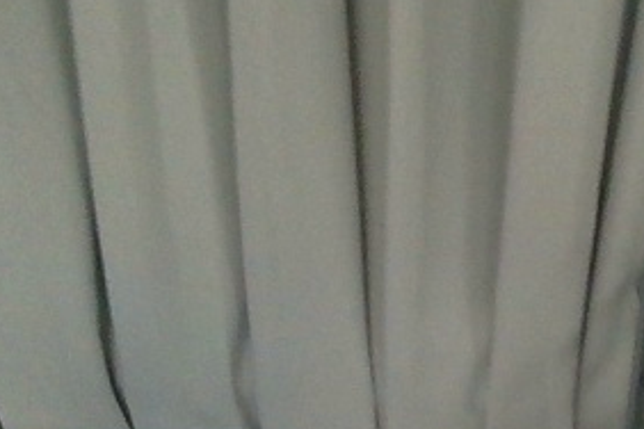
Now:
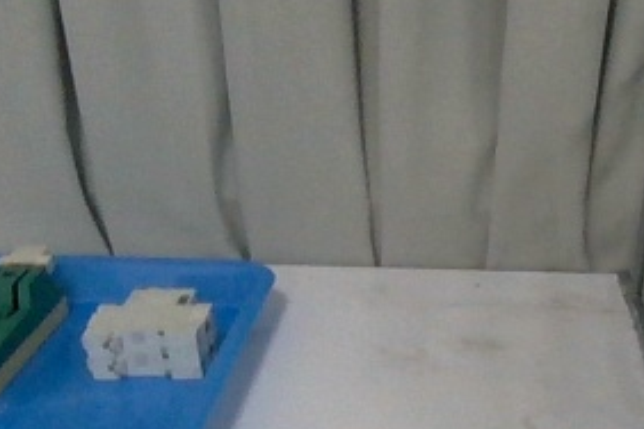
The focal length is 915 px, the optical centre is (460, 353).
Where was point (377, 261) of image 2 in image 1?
out of view
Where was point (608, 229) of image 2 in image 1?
[596, 421]
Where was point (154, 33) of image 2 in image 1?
[179, 254]
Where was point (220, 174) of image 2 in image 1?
[237, 371]
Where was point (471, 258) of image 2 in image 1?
out of view
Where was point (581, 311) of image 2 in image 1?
out of view
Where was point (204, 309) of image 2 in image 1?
out of view
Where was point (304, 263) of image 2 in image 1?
out of view
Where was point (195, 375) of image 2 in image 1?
out of view
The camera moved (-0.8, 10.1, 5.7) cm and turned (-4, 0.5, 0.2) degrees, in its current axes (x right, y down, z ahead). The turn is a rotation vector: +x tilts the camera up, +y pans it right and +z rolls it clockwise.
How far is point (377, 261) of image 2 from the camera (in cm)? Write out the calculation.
Same point in image 1: out of view, so can't triangulate
Estimated depth ≈ 74.2 cm
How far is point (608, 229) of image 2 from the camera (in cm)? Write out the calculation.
Same point in image 1: (596, 421)
Lens distortion: small
Without the rotation = (596, 421) rotated by (4, -0.5, -0.2) degrees = (588, 356)
Parallax in y = 356 - 229 = 127 px
Pixels from centre = 356 - 353 = 3 px
Depth = (focal length × move down - pixels from centre × move ahead) / parallax = (915 × 10.1 - 3 × 5.7) / 127 = (9241.5 - 17.1) / 127 = 9224.4 / 127 = 72.6 cm
